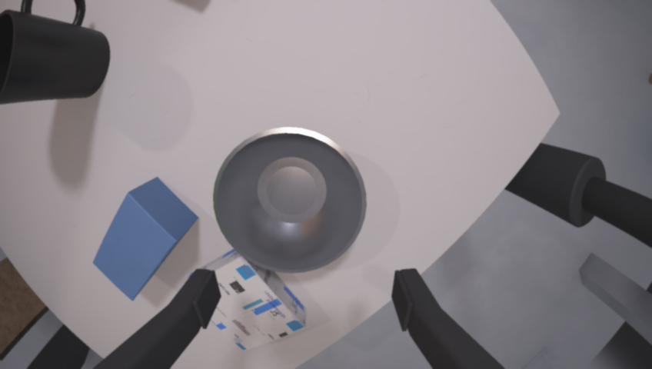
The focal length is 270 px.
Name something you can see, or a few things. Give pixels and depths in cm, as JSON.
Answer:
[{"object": "mug", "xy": [63, 64], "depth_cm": 11.7}, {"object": "box", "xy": [253, 302], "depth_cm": 20.8}, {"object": "bowl", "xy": [289, 200], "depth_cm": 21.1}, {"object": "block", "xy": [142, 236], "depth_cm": 16.7}]

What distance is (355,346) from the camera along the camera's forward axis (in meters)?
1.116

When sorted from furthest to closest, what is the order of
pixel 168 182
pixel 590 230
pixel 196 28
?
1. pixel 590 230
2. pixel 168 182
3. pixel 196 28

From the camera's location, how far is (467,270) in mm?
1034

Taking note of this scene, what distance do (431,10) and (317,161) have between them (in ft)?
0.517

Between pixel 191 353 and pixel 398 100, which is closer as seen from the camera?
pixel 398 100

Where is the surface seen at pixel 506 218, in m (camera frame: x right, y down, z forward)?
(0.774, 0.147, 0.978)

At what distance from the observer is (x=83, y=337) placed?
26.1cm

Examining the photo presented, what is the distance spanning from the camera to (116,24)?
161mm

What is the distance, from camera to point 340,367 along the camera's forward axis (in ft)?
3.810

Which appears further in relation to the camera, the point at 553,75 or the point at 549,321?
the point at 549,321

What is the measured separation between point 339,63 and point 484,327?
1572mm

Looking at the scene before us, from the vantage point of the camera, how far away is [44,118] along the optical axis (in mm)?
174

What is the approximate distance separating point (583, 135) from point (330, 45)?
1469mm

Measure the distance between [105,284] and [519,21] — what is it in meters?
1.397

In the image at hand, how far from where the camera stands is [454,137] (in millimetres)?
209

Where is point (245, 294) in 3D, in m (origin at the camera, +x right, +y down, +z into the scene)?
(-0.067, 0.092, 0.205)

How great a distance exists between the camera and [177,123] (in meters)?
0.192
